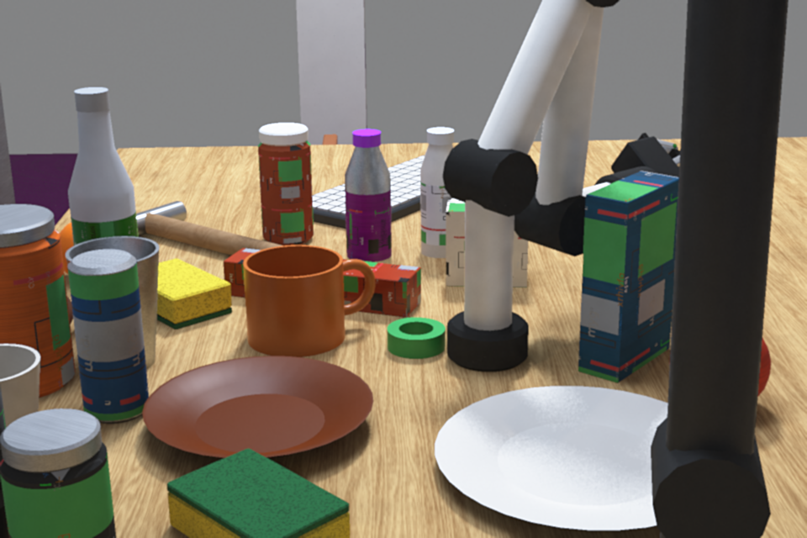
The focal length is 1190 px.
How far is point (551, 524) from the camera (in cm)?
78.8
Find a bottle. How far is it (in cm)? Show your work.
Position in the image: (368, 201)
Edges: (345, 197), (390, 196)
Size in pixels = sqrt((390 - 345)^2 + (197 - 196)^2) = 45 px
True size: about 4.8 cm
Distance = focal length * true size / size in pixels = 1190 * 4.8 / 45 = 126.9 cm
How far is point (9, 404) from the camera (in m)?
0.868
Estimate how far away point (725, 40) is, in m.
0.525
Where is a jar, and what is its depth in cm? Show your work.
Position in the image: (286, 184)
Edges: (260, 185), (311, 183)
Size in pixels = sqrt((311 - 260)^2 + (185 - 183)^2) = 51 px
True size: about 5.8 cm
Distance = focal length * true size / size in pixels = 1190 * 5.8 / 51 = 135.3 cm
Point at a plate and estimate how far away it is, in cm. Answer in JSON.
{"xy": [556, 456], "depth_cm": 89.5}
